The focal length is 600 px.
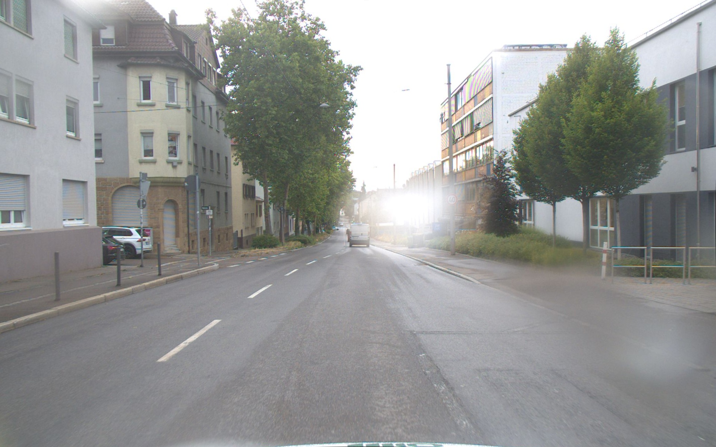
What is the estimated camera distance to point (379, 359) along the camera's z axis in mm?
6884

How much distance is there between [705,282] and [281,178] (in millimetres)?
40222

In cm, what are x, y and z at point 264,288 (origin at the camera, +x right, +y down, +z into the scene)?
(-244, 161, 1485)

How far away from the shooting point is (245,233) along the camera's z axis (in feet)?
203

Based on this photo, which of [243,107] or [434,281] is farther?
[243,107]

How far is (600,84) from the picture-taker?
19774mm

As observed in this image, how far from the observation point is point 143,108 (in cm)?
3609

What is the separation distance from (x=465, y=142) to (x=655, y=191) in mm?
39693

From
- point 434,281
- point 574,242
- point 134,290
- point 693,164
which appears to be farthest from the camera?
point 574,242

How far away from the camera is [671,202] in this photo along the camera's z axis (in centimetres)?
2400

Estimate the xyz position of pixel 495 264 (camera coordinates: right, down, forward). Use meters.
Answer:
(4.84, 1.56, 22.08)

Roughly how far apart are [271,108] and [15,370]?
29.9 metres

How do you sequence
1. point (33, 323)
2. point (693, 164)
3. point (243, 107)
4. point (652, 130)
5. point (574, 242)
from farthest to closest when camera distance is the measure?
1. point (243, 107)
2. point (574, 242)
3. point (693, 164)
4. point (652, 130)
5. point (33, 323)

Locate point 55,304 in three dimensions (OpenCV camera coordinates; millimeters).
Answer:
(-5807, 1530, 11339)

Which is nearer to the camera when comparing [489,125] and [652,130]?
[652,130]

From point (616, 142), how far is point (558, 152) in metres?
3.28

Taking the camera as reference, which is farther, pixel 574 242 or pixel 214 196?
pixel 214 196

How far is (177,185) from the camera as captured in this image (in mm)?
37312

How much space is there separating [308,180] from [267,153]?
21600 mm

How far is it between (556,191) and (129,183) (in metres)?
25.4

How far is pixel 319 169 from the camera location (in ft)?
215

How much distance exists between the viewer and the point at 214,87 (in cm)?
4741

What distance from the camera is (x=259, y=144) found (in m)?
37.0
